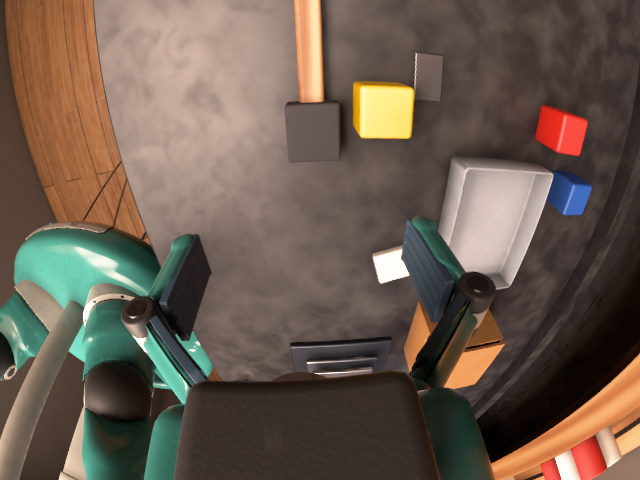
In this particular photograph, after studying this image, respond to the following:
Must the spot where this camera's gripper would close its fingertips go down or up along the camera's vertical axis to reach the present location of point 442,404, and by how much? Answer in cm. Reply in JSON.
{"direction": "down", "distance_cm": 3.0}

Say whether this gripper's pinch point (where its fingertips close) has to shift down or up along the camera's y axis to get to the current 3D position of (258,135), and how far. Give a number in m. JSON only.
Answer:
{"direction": "up", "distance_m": 0.103}

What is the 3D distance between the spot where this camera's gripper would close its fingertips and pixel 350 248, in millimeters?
215

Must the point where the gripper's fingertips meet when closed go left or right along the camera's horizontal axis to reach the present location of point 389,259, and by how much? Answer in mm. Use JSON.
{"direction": "right", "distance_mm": 92}

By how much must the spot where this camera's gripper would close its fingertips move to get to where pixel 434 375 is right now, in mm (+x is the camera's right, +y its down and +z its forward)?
(40, 36, -64)

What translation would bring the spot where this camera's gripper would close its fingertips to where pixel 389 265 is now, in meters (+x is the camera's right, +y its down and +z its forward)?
(0.094, 0.029, 0.215)

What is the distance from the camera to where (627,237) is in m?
0.419

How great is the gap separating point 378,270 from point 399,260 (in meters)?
0.029

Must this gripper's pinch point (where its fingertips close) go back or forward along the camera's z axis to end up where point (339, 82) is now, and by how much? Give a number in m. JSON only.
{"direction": "forward", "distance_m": 0.100}

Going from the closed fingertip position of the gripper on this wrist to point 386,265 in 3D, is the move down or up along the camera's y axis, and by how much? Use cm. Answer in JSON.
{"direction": "down", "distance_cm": 2.9}

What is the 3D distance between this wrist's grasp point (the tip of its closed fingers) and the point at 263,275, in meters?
0.244

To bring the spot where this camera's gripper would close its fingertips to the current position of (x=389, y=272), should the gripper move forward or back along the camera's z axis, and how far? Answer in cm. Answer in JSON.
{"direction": "forward", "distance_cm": 22.2}

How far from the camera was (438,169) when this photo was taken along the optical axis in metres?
0.288

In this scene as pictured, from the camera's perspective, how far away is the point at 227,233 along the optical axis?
1.074ft

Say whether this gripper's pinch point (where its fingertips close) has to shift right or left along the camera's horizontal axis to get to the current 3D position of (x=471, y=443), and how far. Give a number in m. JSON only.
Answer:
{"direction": "right", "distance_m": 0.036}

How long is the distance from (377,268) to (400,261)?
0.030 metres

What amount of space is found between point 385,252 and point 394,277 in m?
0.043

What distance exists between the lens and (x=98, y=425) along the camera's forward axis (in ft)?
0.758

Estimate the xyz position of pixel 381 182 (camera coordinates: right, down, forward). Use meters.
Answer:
(0.065, -0.061, 0.297)

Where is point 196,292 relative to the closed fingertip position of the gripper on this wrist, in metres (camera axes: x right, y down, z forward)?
(-0.046, 0.020, -0.018)
